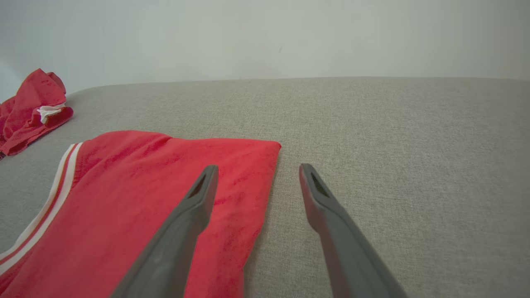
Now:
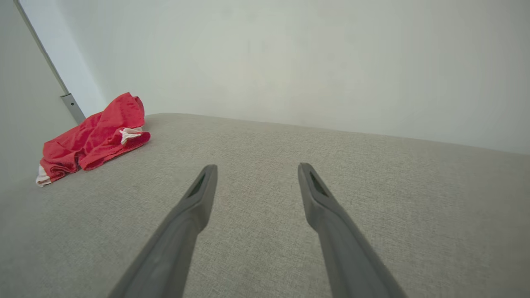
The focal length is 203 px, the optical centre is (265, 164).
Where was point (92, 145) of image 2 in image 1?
[12, 130]
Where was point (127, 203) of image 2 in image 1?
[56, 174]
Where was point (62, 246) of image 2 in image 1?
[0, 223]
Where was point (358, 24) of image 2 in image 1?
out of view
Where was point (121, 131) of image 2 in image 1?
[38, 110]
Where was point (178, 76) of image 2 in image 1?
[99, 46]
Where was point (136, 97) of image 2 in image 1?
[51, 73]
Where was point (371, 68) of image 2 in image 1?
[291, 14]
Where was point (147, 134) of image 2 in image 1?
[69, 109]
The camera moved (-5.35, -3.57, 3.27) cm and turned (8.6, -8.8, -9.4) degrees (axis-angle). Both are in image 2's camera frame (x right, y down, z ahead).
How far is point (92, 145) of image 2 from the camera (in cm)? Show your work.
Match in image 1: (12, 130)
Lens distortion: too large to triangulate
Estimated depth ≈ 36.1 cm
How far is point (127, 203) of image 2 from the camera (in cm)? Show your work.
Match in image 1: (56, 174)
Lens distortion: too large to triangulate
Estimated depth ≈ 24.3 cm
